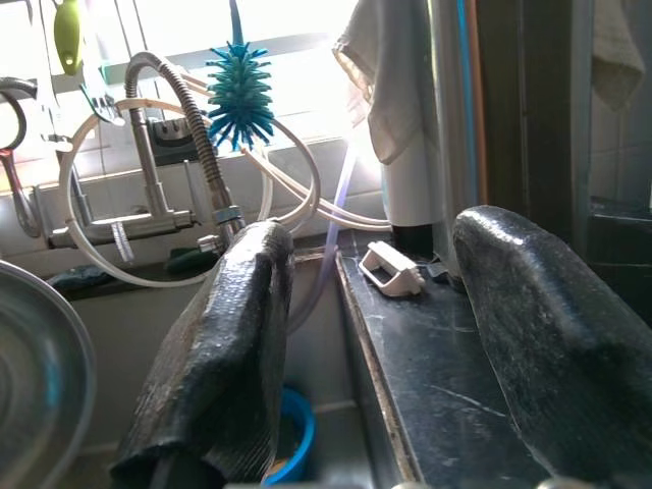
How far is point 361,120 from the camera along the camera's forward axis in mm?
497

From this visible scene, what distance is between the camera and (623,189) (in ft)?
1.778

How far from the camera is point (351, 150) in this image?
51.0cm

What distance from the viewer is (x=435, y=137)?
12.89 inches

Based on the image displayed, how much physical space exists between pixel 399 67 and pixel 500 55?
0.357 feet

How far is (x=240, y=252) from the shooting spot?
0.244 ft

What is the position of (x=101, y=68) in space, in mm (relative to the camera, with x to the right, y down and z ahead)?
(-254, -195, 464)

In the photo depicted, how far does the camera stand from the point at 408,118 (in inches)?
14.65

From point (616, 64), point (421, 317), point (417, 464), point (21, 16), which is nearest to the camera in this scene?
point (417, 464)

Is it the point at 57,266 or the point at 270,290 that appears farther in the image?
the point at 57,266

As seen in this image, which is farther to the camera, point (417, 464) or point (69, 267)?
point (69, 267)

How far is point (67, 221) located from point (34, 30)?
22.0cm

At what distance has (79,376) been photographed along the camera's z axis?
301 millimetres

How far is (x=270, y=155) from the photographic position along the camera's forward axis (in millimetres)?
530

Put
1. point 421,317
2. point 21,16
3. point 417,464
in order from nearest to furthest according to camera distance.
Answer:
point 417,464 < point 421,317 < point 21,16

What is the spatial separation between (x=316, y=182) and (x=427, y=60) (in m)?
0.137

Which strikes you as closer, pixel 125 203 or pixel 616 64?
pixel 616 64

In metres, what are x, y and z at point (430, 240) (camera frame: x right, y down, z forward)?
(0.106, 0.002, 0.409)

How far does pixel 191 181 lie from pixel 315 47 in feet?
0.767

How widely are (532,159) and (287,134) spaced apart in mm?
199

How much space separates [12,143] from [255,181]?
1.015 ft

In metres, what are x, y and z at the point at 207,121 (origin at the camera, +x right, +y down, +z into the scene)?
(-0.101, -0.101, 0.352)

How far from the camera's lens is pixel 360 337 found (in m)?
0.301
